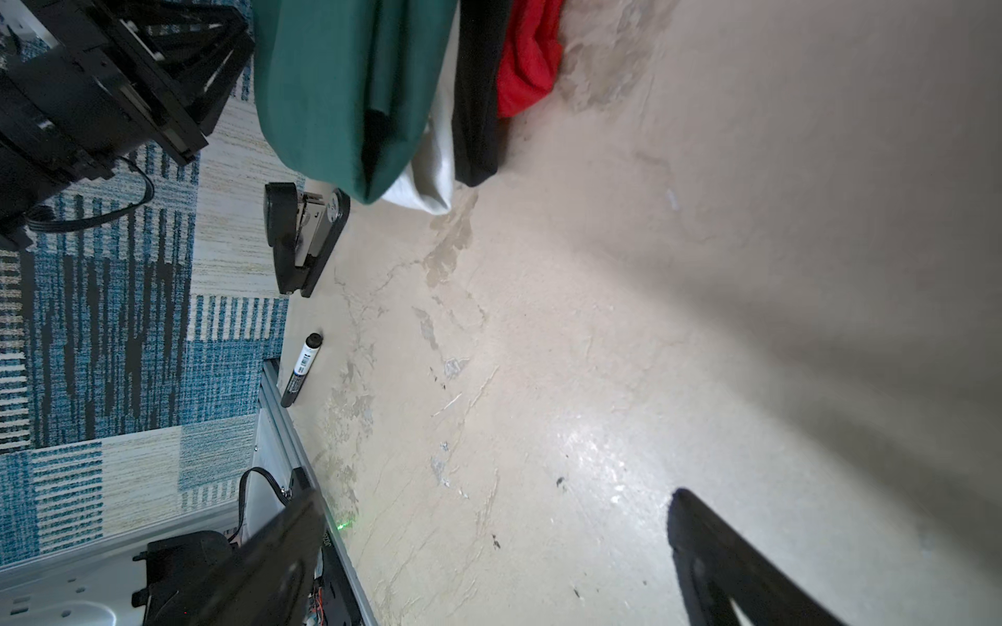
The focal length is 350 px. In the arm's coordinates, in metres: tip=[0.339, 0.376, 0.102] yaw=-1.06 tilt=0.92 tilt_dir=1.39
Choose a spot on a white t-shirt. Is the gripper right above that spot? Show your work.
White t-shirt: at (432, 163)
Spot straight below the gripper: (627, 441)
Gap right in the picture ≈ -0.071 m
Gap up in the picture ≈ 0.123 m
Picture right, in the arm's axes = (cos(yaw), sin(yaw)) = (cos(-1.06), sin(-1.06)) = (0.489, -0.872)
Picture up, in the arm's axes = (-sin(yaw), cos(yaw)) = (0.872, 0.489)
Move = gap right × picture right + gap up × picture up = -0.071 × (0.489, -0.872) + 0.123 × (0.872, 0.489) = (0.073, 0.122) m
New position = tip + move = (0.339, 0.376) + (0.073, 0.122) = (0.412, 0.498) m
Distance to move = √(0.073² + 0.122²) = 0.142 m
Lined up (within 0.02 m)? 0.142 ≥ 0.02, so no
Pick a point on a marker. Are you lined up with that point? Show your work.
Marker: at (301, 369)
Spot straight below the gripper: (627, 441)
Gap right in the picture ≈ -0.397 m
Gap up in the picture ≈ 0.006 m
Picture right, in the arm's axes = (cos(yaw), sin(yaw)) = (cos(-1.06), sin(-1.06)) = (0.489, -0.872)
Picture up, in the arm's axes = (-sin(yaw), cos(yaw)) = (0.872, 0.489)
Move = gap right × picture right + gap up × picture up = -0.397 × (0.489, -0.872) + 0.006 × (0.872, 0.489) = (-0.189, 0.349) m
New position = tip + move = (0.339, 0.376) + (-0.189, 0.349) = (0.150, 0.725) m
Distance to move = √((-0.189)² + 0.349²) = 0.397 m
Lined up (within 0.02 m)? 0.397 ≥ 0.02, so no
